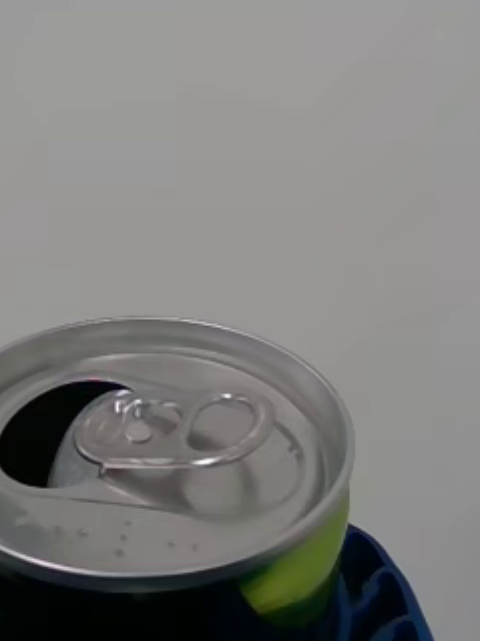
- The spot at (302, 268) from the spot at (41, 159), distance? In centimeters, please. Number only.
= 17.5
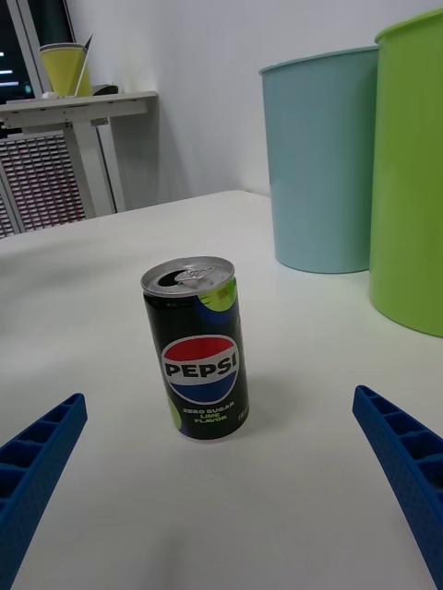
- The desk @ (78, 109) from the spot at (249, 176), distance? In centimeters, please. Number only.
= 84.3
